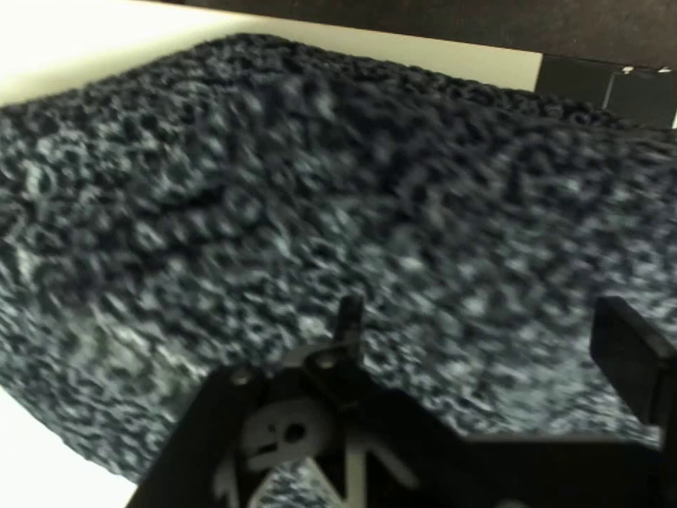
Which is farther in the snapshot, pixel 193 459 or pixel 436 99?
pixel 436 99

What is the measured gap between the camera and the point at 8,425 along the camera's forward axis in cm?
45.5

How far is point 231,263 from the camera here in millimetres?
291

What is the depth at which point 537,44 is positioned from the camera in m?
0.352

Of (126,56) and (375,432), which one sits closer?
(375,432)

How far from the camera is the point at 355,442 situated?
0.290 ft

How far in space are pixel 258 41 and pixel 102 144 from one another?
0.385 feet

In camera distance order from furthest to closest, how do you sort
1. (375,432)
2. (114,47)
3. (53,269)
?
(114,47) > (53,269) > (375,432)

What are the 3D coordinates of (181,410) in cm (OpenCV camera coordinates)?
(-3.0, 3.1, 10.4)

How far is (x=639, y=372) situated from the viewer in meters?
0.140

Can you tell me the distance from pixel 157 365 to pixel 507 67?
298mm

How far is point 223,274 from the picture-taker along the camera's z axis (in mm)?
291

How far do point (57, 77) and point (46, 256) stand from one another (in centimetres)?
20.8

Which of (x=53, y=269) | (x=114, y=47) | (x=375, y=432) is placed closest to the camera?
(x=375, y=432)

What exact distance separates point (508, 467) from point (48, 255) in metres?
0.266

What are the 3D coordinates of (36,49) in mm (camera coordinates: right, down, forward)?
(-228, -156, 414)

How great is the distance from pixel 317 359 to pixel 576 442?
0.059 meters

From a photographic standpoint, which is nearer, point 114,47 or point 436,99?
point 436,99

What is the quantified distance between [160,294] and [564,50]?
0.306 m

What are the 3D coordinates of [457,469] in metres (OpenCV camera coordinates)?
(0.018, 0.033, 0.077)

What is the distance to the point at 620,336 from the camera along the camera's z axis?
0.151 metres

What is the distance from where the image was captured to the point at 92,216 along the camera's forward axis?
28.6 centimetres

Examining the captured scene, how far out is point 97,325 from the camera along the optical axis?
0.949ft
